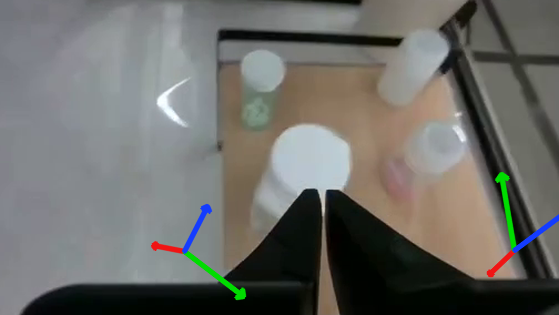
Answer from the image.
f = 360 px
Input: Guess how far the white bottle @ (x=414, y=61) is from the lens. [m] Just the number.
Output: 0.26
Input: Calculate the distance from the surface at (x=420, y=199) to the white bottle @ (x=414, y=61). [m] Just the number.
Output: 0.10
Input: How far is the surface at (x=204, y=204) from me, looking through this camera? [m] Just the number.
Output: 0.39
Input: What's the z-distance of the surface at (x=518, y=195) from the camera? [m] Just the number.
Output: 0.43
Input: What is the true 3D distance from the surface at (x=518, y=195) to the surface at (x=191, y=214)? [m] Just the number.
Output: 0.39
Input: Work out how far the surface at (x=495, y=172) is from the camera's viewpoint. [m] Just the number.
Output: 0.45
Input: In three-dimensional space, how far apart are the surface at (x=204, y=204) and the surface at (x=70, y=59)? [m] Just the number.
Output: 0.26
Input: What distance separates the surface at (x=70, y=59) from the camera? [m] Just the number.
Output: 0.45
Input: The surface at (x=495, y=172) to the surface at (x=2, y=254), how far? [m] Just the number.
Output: 0.55
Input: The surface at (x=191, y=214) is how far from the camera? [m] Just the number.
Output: 0.39
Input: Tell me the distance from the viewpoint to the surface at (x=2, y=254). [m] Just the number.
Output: 0.35
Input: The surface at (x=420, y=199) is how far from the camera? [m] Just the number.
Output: 0.26
